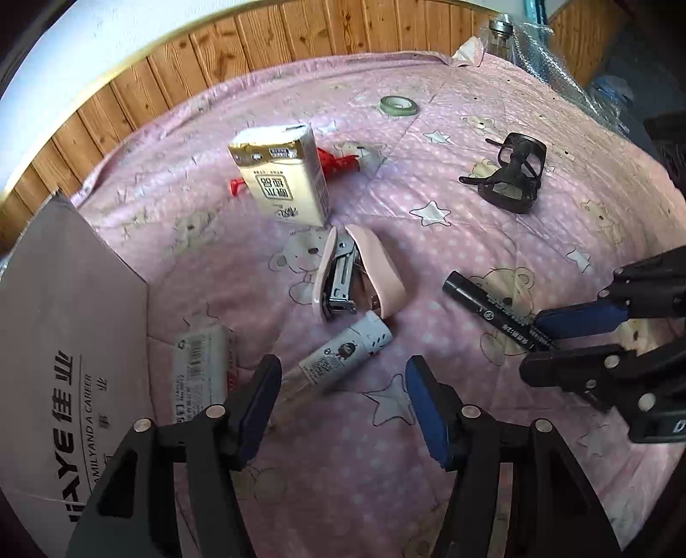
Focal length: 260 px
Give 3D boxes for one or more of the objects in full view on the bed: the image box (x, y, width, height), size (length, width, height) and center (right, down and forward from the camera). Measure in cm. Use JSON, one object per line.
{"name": "pink stapler", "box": [312, 224, 94, 96], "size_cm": [5.4, 4.4, 2.3], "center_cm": [1.0, -0.3, 14.5]}

